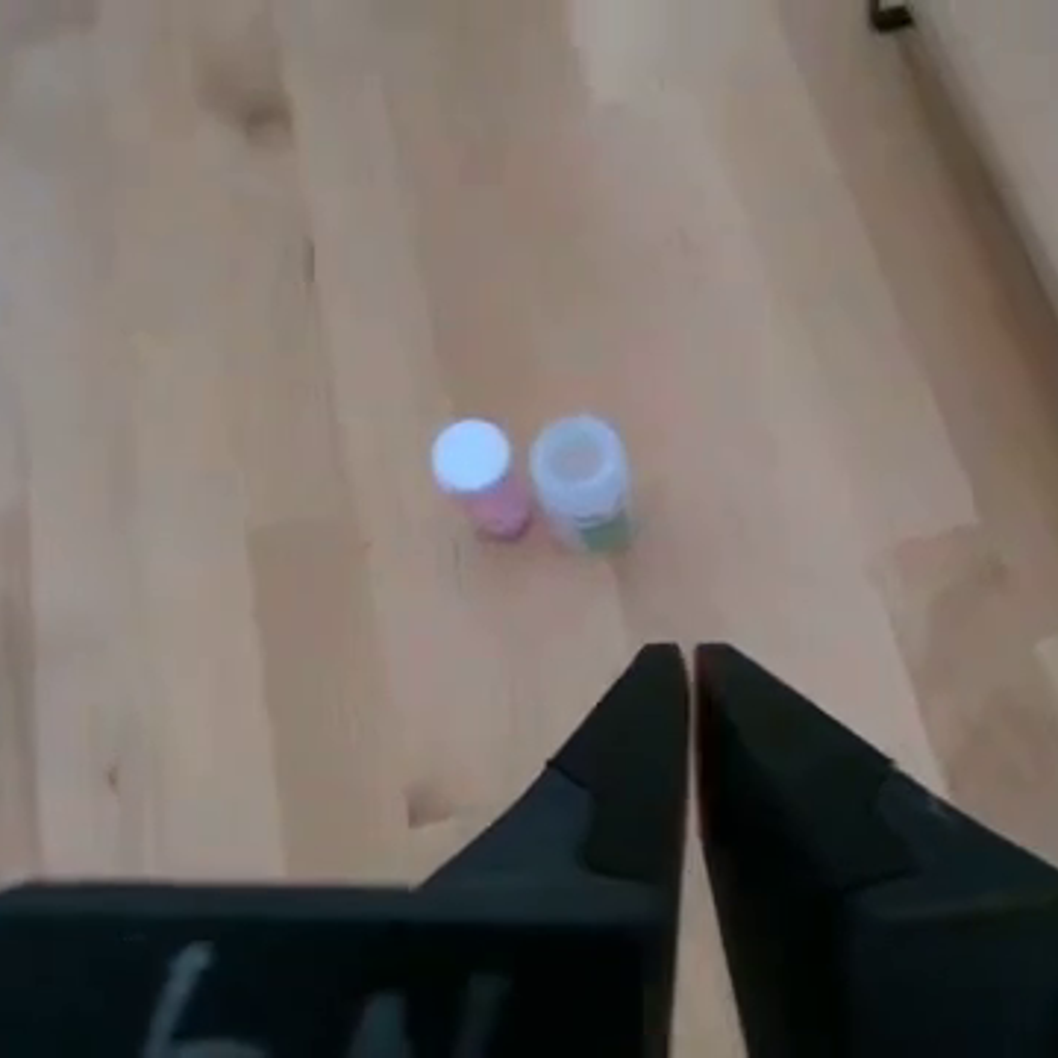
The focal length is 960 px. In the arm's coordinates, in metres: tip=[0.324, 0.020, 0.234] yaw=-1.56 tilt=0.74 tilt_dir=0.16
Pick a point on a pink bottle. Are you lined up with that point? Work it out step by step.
Pink bottle: pixel (474, 471)
Where the gripper would land, going straight down: (718, 826)
Offset right in the image: about -0.077 m
Offset up in the image: about 0.111 m
Image right, in the arm's axes = (cos(yaw), sin(yaw)) = (cos(-1.56), sin(-1.56)) = (0.011, -1.000)
Image up, in the arm's axes = (-sin(yaw), cos(yaw)) = (1.000, 0.011)
Move = offset right * image right + offset up * image up = -0.077 * (0.011, -1.000) + 0.111 * (1.000, 0.011) = (0.110, 0.078) m
Target = tip + move = (0.324, 0.020) + (0.110, 0.078) = (0.434, 0.098) m
Length of the move = sqrt(0.110^2 + 0.078^2) = 0.135 m
Lined up (within 0.02 m)? 0.135 >= 0.02, so no
